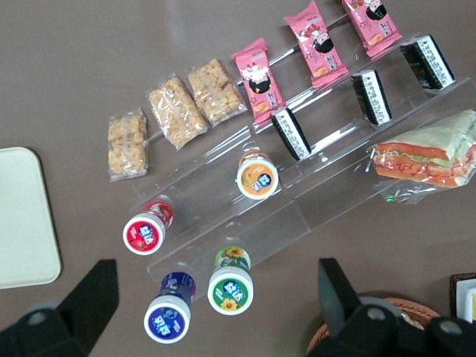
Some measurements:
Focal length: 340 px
What's the left-right, up-down, front-back correction to get the jaws on the sandwich located at (x=440, y=153)? (Unit: centimeters) A rough figure will do. Count right and up and forward as positive. [22, 2, 21]
